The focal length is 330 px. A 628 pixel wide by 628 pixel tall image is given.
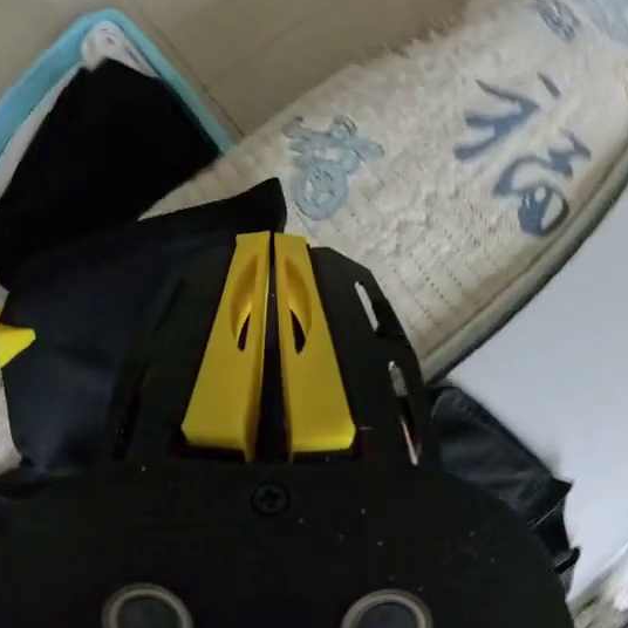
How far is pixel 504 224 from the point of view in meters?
0.157

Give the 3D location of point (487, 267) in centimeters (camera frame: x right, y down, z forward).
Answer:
(9.1, -2.1, 15.9)

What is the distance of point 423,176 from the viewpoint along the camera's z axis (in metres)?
0.156

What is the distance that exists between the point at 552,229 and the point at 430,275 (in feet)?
0.261

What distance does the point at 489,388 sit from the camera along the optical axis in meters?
0.158

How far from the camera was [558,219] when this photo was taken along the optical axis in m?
0.155

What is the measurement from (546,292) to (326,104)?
15.9 centimetres

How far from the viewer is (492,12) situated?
0.477ft

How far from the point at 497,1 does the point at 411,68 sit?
110mm

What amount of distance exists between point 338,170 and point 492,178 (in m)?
0.086

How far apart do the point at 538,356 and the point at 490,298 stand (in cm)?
4.2

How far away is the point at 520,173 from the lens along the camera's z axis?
0.507 ft

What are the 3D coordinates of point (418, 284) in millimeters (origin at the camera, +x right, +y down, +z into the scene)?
(53, -14, 162)

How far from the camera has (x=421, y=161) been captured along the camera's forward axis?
0.155 metres

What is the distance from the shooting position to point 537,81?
0.486 feet

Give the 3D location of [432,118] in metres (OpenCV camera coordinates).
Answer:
(0.068, -0.102, 0.153)

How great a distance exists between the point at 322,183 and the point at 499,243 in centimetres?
10.0

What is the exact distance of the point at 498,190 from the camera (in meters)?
0.156
